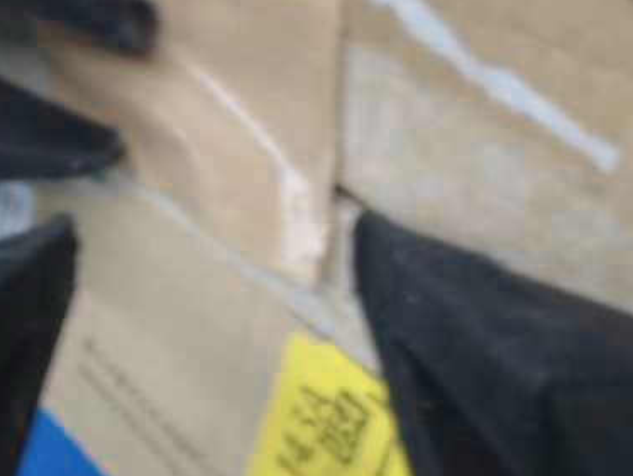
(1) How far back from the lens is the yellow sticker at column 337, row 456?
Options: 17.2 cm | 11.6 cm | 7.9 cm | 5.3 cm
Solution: 17.2 cm
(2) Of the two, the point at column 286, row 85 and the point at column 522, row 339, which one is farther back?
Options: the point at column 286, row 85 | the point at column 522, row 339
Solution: the point at column 286, row 85
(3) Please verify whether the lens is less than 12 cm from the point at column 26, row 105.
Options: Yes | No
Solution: No
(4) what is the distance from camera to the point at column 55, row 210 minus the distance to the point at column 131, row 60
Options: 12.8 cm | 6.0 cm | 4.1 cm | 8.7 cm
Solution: 4.1 cm
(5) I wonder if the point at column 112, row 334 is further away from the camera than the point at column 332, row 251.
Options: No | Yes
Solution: Yes
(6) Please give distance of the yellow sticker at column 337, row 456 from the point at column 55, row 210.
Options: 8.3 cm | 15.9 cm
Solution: 8.3 cm
